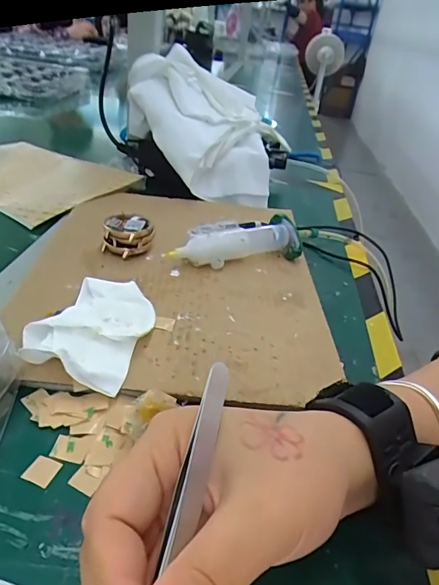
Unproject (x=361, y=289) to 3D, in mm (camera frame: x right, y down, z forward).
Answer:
(141, -3, 450)

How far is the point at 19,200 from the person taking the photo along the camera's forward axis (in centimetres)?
53.2

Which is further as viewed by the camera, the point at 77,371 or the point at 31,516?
the point at 77,371

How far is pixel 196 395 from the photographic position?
11.36 inches

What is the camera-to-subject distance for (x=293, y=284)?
0.419 metres

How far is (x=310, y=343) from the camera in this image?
34.8 cm

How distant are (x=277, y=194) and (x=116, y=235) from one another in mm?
350

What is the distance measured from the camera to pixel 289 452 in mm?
166

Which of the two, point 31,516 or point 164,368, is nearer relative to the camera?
point 31,516

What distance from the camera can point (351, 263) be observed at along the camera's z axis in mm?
481

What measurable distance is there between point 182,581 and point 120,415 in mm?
150

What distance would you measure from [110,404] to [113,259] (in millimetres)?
169

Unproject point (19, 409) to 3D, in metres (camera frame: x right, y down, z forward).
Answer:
(-0.119, 0.070, 0.271)

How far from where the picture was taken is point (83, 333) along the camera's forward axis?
30.9cm

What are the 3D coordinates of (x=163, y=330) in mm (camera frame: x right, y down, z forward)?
(-41, 28, 338)

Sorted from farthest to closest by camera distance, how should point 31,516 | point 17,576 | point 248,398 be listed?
point 248,398 → point 31,516 → point 17,576

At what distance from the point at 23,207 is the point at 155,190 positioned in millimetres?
170

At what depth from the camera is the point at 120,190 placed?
568mm

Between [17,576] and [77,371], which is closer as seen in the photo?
[17,576]

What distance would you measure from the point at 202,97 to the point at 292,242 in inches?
10.96

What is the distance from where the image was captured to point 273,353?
0.332 m

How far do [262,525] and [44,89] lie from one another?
1.169 metres

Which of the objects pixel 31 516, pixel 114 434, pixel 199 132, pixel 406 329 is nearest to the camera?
pixel 31 516
